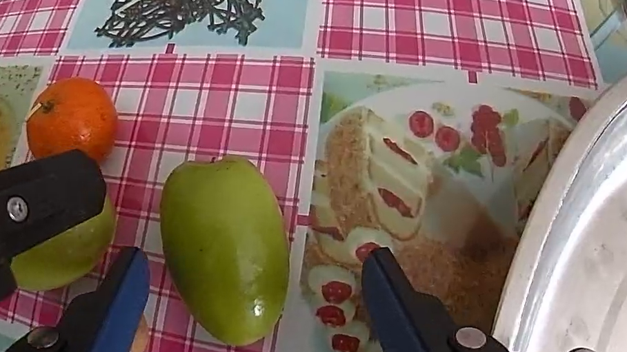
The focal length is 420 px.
> Counting the green pear-shaped fruit seen at (225, 244) and the tangerine seen at (72, 113), how many lie further right in the image than the tangerine seen at (72, 113): one or none?
one
> Turn the image a quarter turn anticlockwise: which of the tangerine seen at (72, 113) or the green pear-shaped fruit seen at (225, 244) is then nearer the right-hand edge?
the green pear-shaped fruit
> With y measured upward from the image's bottom edge, is the y of the tangerine seen at (72, 113) greater than the y of the green pear-shaped fruit seen at (225, 244)?
yes
> Which way would a fan aimed from the green pear-shaped fruit seen at (225, 244) at the tangerine seen at (72, 113) push the air, right or left as seen by the camera?
left
